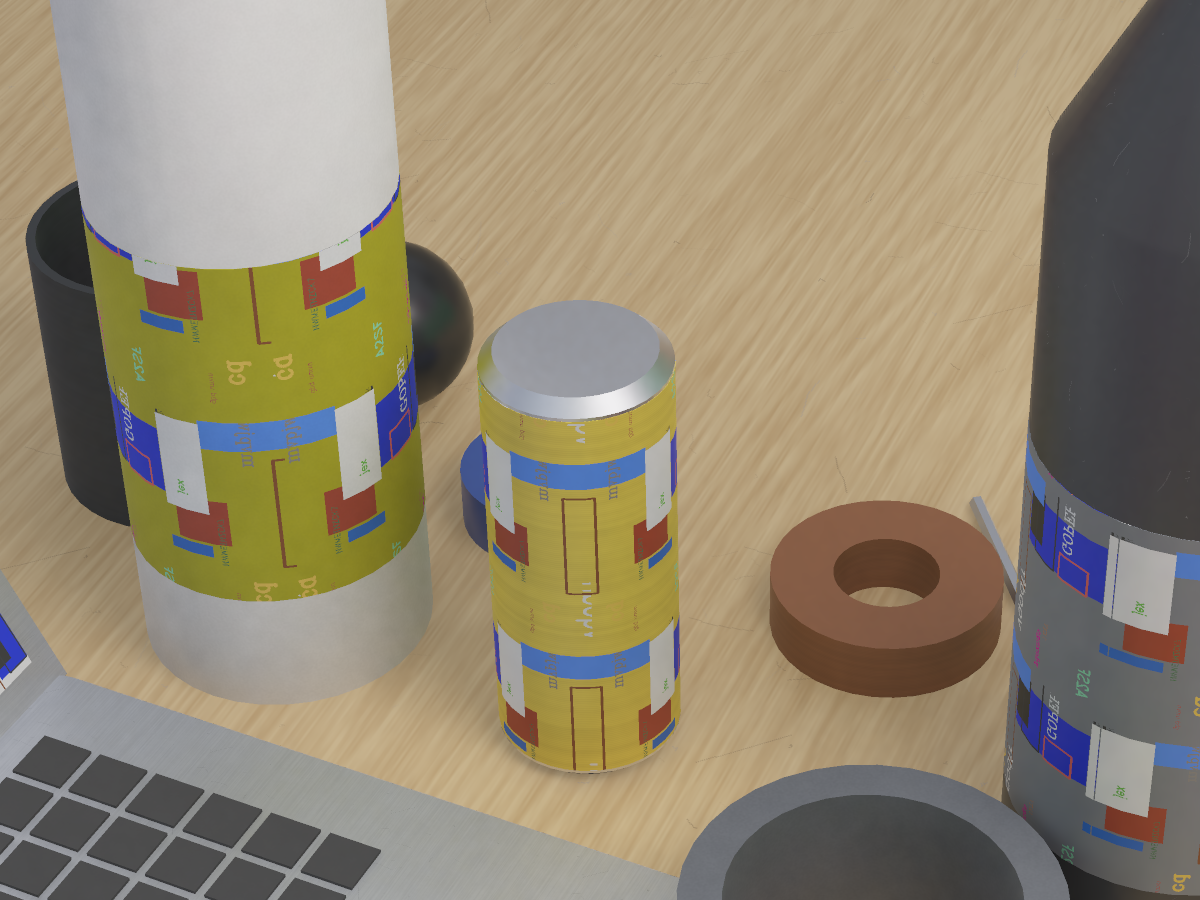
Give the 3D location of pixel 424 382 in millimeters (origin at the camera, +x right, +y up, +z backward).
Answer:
(-57, 22, -990)

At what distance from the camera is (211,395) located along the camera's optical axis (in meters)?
0.832

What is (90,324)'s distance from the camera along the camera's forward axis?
92.4cm

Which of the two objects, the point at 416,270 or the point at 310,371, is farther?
the point at 416,270

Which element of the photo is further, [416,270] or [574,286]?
[574,286]

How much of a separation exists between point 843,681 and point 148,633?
21.1 cm

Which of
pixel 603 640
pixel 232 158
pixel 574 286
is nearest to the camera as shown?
pixel 232 158

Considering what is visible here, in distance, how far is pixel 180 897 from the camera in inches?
32.28

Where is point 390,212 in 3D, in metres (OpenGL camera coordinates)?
(-0.057, 0.065, -0.832)

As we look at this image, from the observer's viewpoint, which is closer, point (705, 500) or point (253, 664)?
point (253, 664)

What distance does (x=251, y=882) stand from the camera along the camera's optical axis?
0.824 m

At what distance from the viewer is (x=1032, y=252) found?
42.55 inches

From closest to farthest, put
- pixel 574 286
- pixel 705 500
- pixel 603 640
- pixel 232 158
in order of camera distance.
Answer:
1. pixel 232 158
2. pixel 603 640
3. pixel 705 500
4. pixel 574 286

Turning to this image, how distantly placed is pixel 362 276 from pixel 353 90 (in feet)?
0.187

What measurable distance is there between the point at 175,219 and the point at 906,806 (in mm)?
246

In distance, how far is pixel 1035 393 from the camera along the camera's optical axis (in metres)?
0.728

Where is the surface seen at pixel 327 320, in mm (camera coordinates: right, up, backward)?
(-74, 35, -826)

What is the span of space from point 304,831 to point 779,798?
0.137 m

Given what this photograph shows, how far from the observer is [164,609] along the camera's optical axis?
896 millimetres

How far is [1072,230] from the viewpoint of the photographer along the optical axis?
68.3 centimetres

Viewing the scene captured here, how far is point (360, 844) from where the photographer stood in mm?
834

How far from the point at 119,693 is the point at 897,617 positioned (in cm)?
22.9

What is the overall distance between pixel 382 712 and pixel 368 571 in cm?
4.4
